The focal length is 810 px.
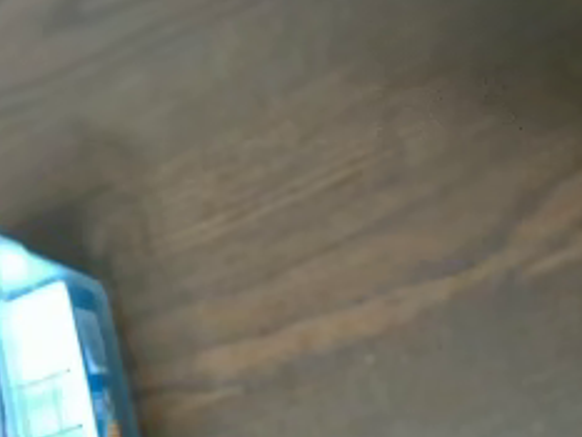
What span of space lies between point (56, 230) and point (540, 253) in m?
0.257

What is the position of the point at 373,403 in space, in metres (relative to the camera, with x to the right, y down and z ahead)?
(0.038, 0.083, 0.358)

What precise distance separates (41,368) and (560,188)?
0.253m

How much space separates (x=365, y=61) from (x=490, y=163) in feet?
0.278

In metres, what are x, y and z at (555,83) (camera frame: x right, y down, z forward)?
(0.122, -0.062, 0.366)

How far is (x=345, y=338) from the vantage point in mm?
372

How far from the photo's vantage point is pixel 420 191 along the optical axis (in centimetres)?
37.7

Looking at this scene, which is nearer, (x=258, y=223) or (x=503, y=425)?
(x=503, y=425)

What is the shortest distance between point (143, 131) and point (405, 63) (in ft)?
0.478

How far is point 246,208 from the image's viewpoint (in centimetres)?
40.9

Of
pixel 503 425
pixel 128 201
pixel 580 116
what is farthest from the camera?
pixel 128 201

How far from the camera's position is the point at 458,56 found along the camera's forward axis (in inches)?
15.29

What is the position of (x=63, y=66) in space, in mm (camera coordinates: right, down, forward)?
(-128, -86, 479)

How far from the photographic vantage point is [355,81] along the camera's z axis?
405 mm

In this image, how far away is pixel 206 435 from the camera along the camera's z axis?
1.262 ft

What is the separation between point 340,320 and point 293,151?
0.090 metres

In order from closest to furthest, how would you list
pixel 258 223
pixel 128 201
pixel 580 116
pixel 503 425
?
pixel 503 425
pixel 580 116
pixel 258 223
pixel 128 201

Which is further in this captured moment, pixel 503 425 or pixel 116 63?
pixel 116 63

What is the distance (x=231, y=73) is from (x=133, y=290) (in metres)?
0.124

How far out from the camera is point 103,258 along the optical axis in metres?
0.433

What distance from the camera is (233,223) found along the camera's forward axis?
410 millimetres

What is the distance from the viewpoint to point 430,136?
382 mm

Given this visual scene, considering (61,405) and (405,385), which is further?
(61,405)
